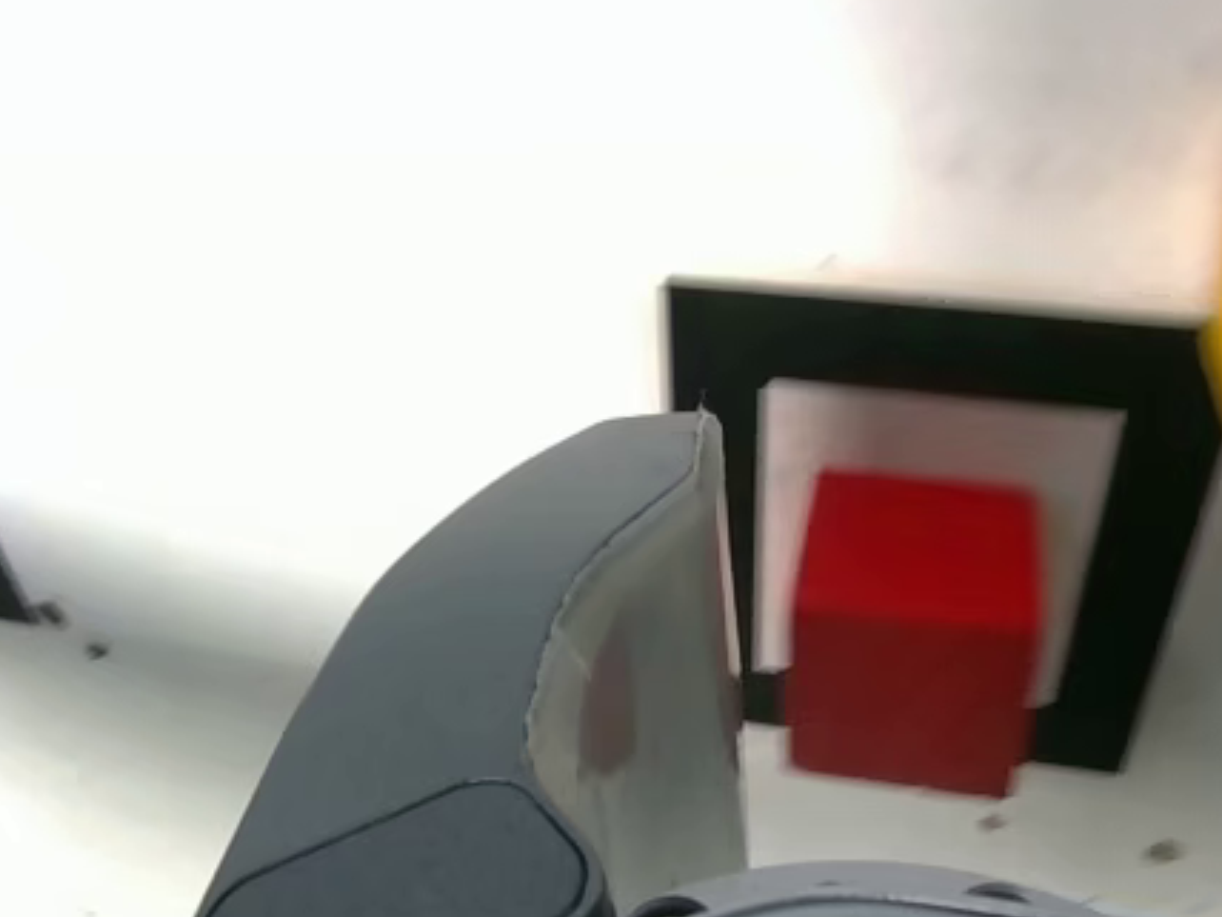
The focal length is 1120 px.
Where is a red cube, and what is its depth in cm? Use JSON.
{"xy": [917, 595], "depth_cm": 17.7}
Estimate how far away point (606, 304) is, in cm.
19.5
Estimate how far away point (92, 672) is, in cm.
29.1
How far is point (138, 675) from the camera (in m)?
0.287
